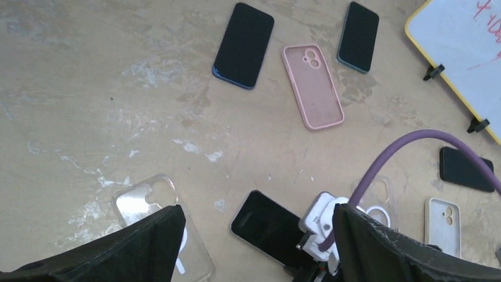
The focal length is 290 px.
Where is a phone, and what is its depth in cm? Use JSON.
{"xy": [237, 64], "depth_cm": 44.6}
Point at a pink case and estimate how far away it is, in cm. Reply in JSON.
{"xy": [321, 112], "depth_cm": 48.4}
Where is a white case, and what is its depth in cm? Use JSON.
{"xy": [442, 218], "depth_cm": 52.3}
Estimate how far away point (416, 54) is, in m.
0.602
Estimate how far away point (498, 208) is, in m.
0.586
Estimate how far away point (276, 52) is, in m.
0.483
